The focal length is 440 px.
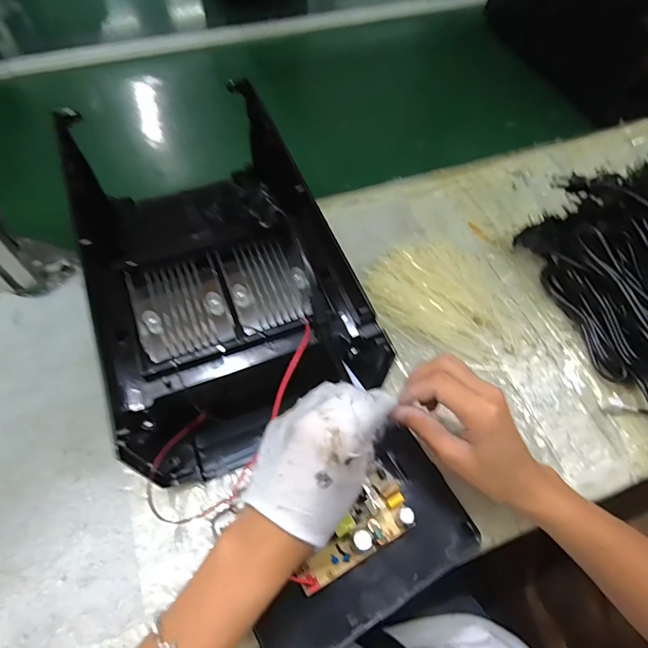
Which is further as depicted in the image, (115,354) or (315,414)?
(115,354)

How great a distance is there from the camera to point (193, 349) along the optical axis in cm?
33.7

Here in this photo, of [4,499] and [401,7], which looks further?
[401,7]

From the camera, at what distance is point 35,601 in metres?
0.336

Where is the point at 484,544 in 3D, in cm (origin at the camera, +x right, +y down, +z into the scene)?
(13.6, 18.6, 37.0)

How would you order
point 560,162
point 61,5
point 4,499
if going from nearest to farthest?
1. point 4,499
2. point 560,162
3. point 61,5

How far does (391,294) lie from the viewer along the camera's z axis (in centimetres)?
47.8

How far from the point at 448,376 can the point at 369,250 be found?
229 millimetres

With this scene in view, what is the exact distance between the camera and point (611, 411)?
0.432 metres

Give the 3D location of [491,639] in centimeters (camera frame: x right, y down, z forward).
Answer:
(18.0, 33.8, 46.8)

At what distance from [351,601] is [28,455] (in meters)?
0.307

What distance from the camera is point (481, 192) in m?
0.576

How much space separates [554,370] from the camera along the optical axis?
45.2cm

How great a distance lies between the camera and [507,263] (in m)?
0.520

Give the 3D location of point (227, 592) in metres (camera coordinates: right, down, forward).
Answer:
(-0.060, 0.165, 0.269)

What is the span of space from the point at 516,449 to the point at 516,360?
153 mm

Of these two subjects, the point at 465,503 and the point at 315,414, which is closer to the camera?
the point at 315,414

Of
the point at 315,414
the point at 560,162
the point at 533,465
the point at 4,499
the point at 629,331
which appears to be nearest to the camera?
the point at 315,414

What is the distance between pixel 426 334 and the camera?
46.1 centimetres

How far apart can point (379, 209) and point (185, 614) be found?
1.479 ft

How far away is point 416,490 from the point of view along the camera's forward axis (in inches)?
14.81

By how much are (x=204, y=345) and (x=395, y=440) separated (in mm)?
187

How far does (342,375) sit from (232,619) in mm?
175
